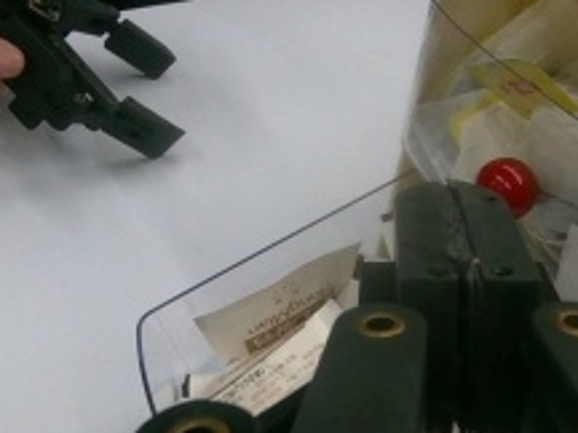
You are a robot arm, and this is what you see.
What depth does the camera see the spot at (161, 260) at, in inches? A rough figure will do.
12 in
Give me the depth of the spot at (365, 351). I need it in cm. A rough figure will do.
7 cm
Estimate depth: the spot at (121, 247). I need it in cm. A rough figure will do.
31 cm
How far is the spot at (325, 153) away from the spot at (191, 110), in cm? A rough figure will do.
9 cm
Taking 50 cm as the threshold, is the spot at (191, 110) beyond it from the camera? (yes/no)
No
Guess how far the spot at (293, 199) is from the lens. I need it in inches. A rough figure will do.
13 in
